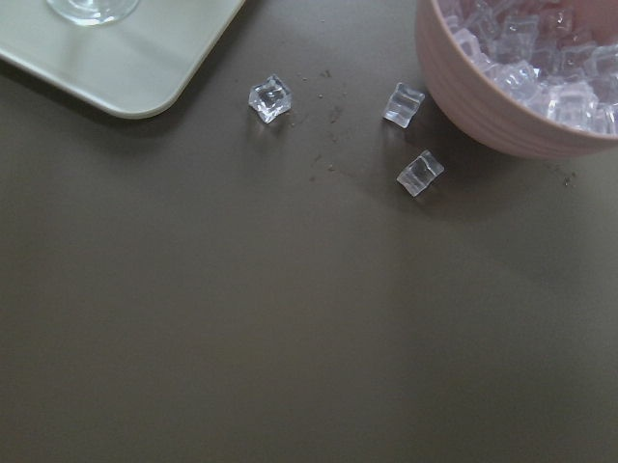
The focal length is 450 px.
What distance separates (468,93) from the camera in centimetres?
27.4

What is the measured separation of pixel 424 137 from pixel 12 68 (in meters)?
0.32

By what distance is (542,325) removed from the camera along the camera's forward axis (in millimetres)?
311

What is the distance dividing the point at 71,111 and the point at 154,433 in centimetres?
23.1

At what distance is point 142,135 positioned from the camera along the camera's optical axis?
1.074ft

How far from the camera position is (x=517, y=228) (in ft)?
1.09

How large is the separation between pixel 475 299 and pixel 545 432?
93 mm

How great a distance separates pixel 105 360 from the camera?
27.3cm

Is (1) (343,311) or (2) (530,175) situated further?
(2) (530,175)

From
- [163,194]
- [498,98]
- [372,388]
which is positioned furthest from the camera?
[163,194]

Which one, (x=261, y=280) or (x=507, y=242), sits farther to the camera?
(x=507, y=242)

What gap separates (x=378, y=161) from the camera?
33.9 centimetres

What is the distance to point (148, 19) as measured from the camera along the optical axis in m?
0.36

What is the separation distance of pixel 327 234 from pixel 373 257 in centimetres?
3.5

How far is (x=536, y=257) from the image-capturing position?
1.076ft

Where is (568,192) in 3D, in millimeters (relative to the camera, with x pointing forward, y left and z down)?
(348, -201, -32)

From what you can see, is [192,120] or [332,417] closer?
[332,417]

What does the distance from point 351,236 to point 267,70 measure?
15.2cm

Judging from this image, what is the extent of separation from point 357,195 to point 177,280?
0.14 m

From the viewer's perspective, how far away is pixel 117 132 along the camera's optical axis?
12.80 inches

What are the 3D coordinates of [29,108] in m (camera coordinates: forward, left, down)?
(0.324, 0.202, -0.091)

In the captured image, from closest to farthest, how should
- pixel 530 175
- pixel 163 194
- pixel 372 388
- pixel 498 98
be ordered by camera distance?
pixel 498 98, pixel 372 388, pixel 163 194, pixel 530 175

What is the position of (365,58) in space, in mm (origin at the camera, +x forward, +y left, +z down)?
(372, -46, -146)
